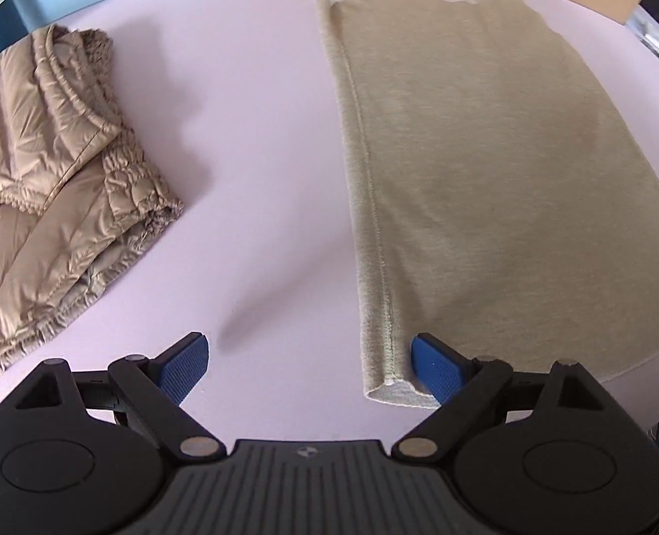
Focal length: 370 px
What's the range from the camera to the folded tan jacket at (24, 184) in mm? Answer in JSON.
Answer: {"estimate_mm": 158}
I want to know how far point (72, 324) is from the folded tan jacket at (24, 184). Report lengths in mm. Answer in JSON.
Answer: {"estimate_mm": 88}
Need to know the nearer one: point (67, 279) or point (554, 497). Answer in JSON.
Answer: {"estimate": "point (554, 497)"}
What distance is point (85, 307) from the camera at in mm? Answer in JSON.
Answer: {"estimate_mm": 167}
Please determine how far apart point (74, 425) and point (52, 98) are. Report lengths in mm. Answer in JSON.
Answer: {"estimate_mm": 226}
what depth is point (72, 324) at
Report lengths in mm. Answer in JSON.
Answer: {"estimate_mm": 165}
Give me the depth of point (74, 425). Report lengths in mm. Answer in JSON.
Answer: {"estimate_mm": 56}
